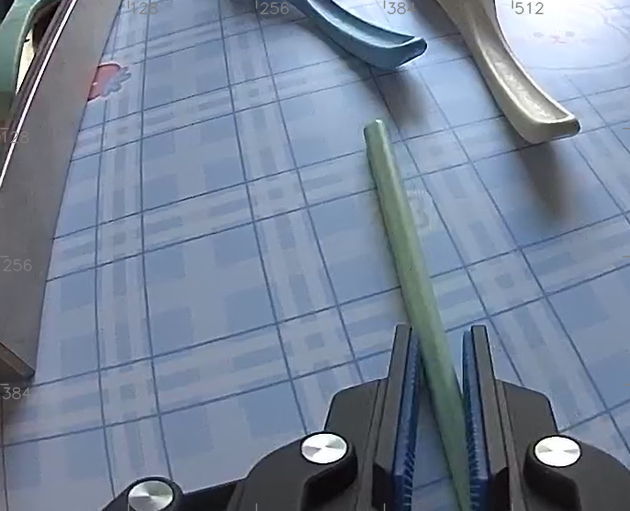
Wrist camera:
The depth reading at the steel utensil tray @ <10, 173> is 14.1 cm.
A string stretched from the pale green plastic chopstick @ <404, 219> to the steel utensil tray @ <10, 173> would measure 11.2 cm.
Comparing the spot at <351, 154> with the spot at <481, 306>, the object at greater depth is the spot at <351, 154>.
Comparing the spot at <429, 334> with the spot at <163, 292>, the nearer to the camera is the spot at <429, 334>.
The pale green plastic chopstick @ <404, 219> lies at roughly 15.3 cm from the camera.
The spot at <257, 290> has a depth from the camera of 15.1 cm.
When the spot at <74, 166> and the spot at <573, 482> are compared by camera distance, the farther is the spot at <74, 166>.
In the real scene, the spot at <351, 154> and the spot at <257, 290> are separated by 5.3 cm, point to point.
